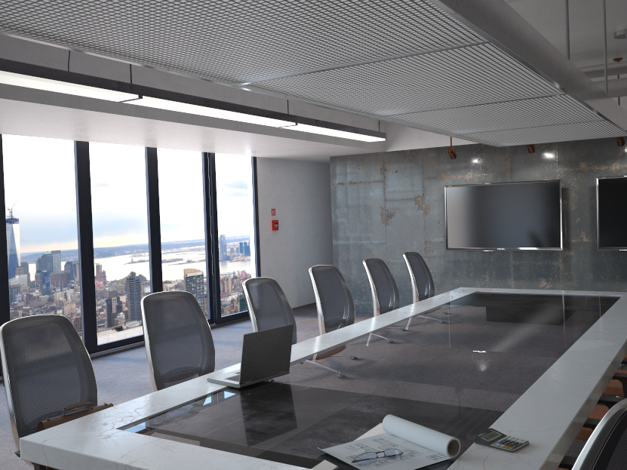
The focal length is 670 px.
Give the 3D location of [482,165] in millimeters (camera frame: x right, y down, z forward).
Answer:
(2429, -1000, 9713)

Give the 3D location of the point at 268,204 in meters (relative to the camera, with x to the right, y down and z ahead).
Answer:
(-0.74, -0.50, 10.95)

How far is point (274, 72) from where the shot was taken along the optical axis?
3.23 metres

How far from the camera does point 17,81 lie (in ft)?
12.5

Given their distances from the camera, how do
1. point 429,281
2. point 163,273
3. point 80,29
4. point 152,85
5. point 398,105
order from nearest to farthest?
point 80,29
point 398,105
point 152,85
point 429,281
point 163,273

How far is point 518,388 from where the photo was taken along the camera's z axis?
3.26 m

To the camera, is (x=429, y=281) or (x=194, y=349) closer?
(x=194, y=349)

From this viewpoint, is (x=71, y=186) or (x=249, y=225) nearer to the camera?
(x=71, y=186)

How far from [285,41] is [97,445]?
175 centimetres

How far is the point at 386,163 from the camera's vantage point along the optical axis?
34.4 feet

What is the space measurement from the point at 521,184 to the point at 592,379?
20.6 ft

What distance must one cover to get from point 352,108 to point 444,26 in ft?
6.37

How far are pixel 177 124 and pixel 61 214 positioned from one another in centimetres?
207

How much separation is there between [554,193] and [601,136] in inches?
83.1

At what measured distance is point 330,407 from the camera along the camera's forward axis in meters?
3.02

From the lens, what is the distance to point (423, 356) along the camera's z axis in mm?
4016

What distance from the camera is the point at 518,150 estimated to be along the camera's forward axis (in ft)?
31.0

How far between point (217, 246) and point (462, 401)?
7.12m

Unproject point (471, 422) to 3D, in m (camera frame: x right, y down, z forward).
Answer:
(0.65, 0.76, 2.77)

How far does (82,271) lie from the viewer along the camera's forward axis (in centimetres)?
778

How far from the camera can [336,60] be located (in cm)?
305

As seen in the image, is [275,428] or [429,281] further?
[429,281]

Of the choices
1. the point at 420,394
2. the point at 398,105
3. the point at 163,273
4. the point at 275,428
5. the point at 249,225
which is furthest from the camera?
the point at 249,225
